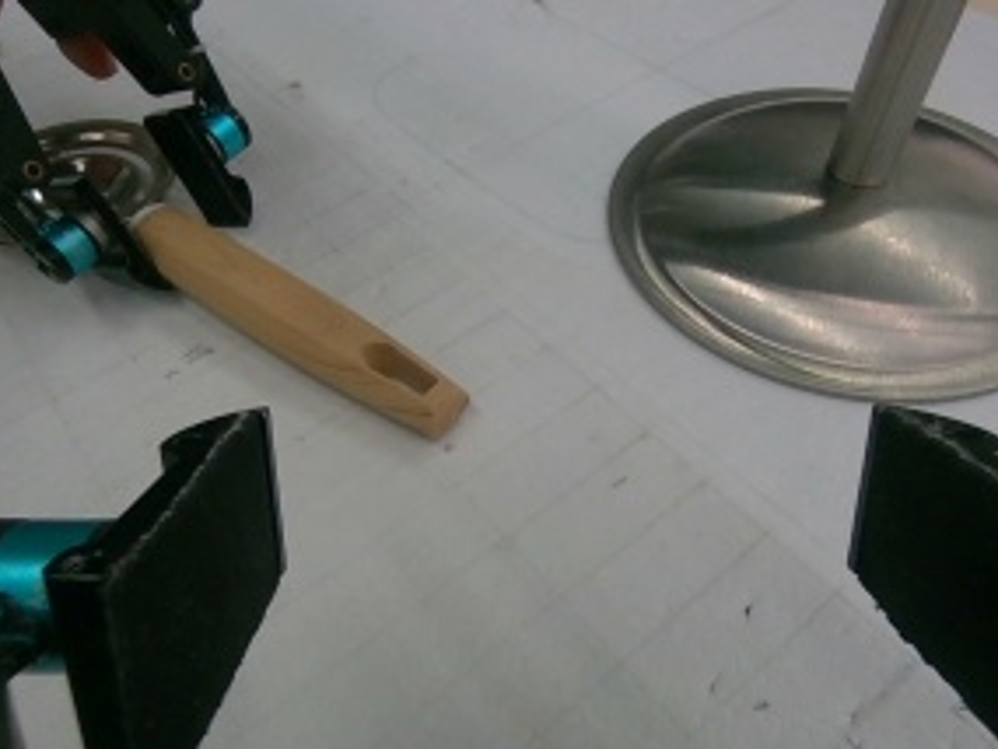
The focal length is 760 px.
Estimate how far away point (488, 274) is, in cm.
23.5
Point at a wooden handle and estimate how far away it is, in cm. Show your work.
Position in the image: (253, 292)
Edge pixels: (277, 350), (314, 291)
Span in pixels = √((314 − 277)² + (350 − 291)²) = 70 px
Real span ≈ 1.9 cm
Distance = focal length × real span ÷ span in pixels = 760 × 1.9 ÷ 70 = 20.6 cm
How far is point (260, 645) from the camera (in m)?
0.167
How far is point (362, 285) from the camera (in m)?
0.235
